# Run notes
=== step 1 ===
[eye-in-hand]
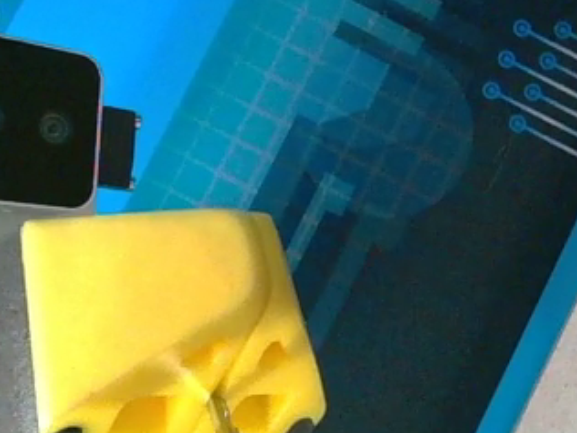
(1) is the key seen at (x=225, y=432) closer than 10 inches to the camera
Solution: yes
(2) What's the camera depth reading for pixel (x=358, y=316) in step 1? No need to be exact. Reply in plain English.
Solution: About 29 inches.
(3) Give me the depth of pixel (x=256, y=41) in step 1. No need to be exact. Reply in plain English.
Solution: Around 29 inches.
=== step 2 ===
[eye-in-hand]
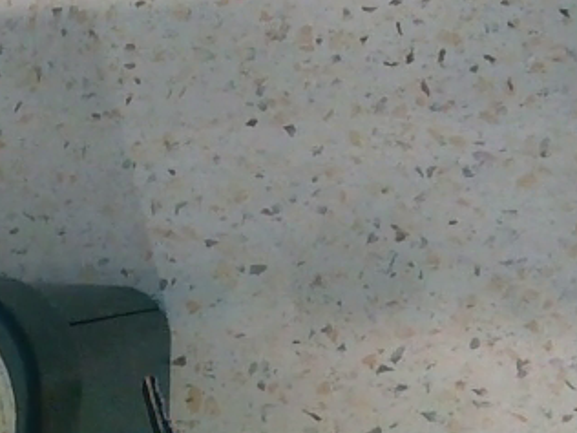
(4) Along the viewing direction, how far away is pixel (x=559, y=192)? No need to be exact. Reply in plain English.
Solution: Close to 6 inches.
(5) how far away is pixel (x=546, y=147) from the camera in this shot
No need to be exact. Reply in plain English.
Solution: It's roughly 6 inches from the lens.
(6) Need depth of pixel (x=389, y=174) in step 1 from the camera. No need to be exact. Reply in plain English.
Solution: That's 30 inches.
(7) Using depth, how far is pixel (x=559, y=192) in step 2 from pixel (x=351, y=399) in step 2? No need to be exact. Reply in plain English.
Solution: 2 inches or so.
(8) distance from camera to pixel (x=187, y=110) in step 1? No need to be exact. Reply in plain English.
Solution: Around 28 inches.
